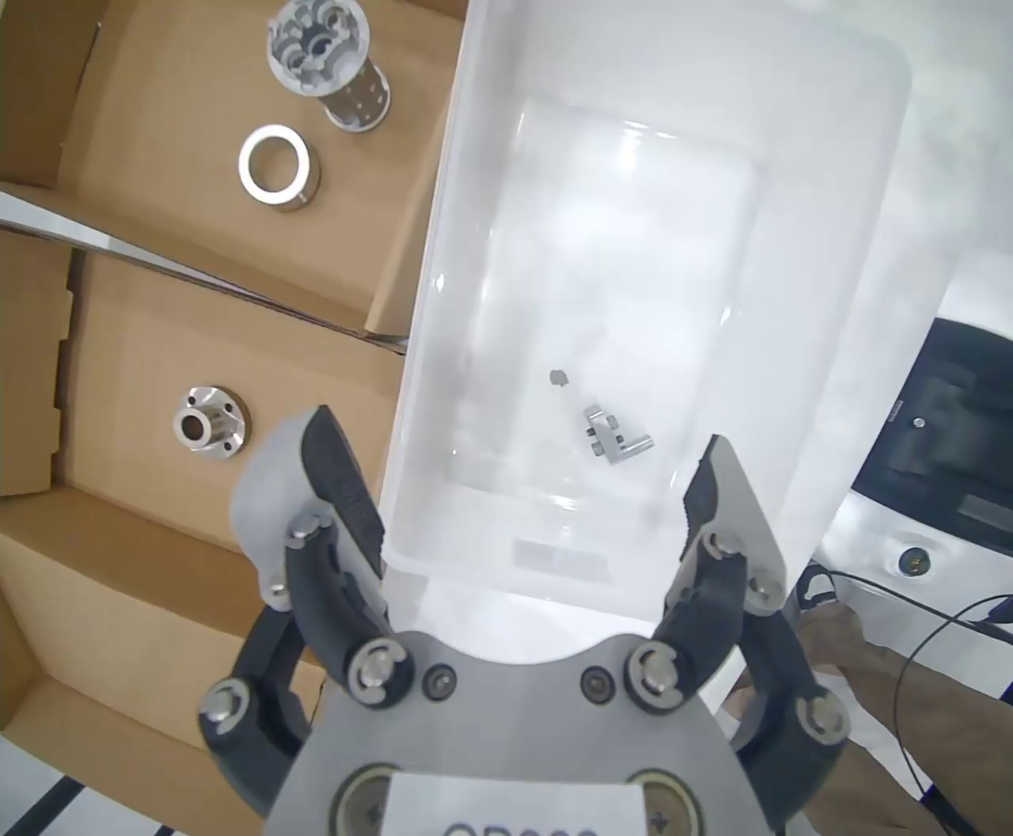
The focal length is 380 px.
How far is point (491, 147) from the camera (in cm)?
23.8
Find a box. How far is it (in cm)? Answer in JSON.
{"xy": [124, 134], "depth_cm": 24.3}
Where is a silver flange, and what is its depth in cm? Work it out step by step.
Location: (209, 422)
Edges: (180, 408), (247, 436)
Apparent size = √((247 − 180)² + (436 − 408)²) = 73 px
True size ≈ 4.9 cm
Depth = focal length × true size ÷ apparent size = 380 × 4.9 ÷ 73 = 25.5 cm
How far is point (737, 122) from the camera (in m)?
0.234
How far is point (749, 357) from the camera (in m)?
0.266
